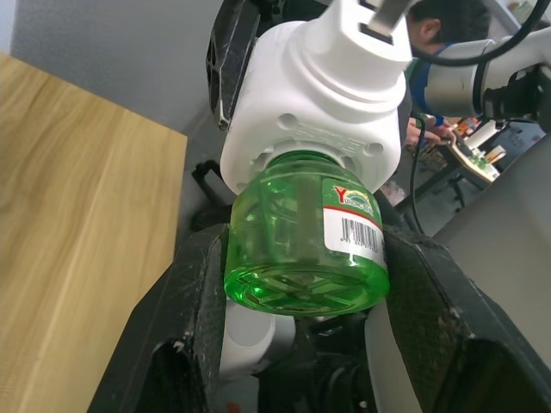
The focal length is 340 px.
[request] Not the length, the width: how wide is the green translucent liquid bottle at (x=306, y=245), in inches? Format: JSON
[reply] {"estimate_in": 1.5}
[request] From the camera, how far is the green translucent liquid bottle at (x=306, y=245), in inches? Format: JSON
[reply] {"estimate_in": 2.9}
